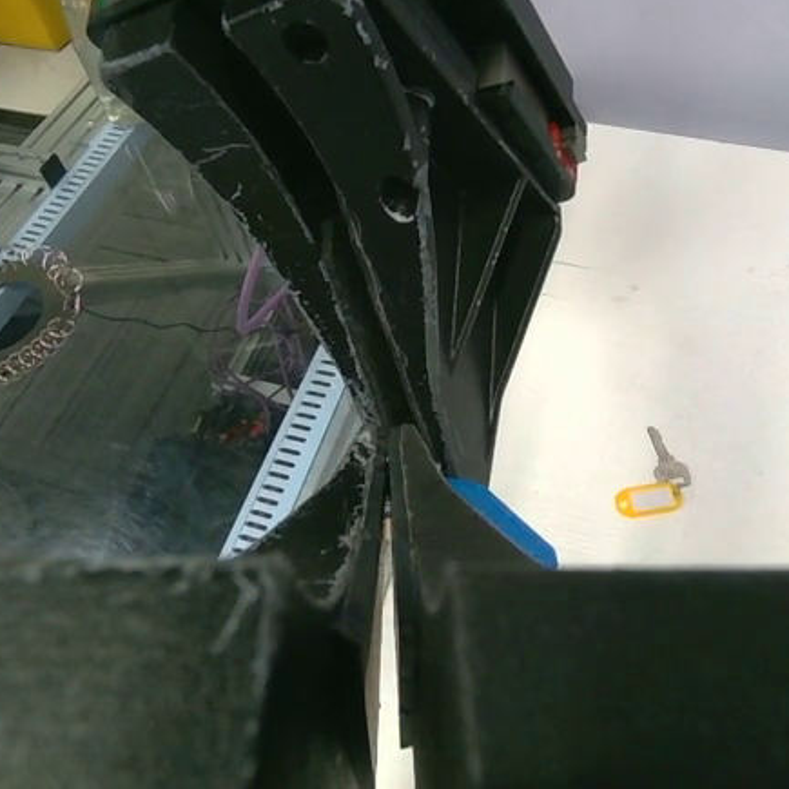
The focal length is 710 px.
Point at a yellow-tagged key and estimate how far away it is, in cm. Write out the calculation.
Position in the image: (650, 499)
Endpoints: (615, 505), (682, 495)
Apparent size = sqrt((682 - 615)^2 + (505 - 495)^2) = 68 px
Actual size: about 4.9 cm
Distance from the camera = focal length * actual size / apparent size = 710 * 4.9 / 68 = 51.2 cm
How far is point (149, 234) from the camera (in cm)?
72.7
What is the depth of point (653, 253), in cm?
64.9
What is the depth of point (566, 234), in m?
0.670
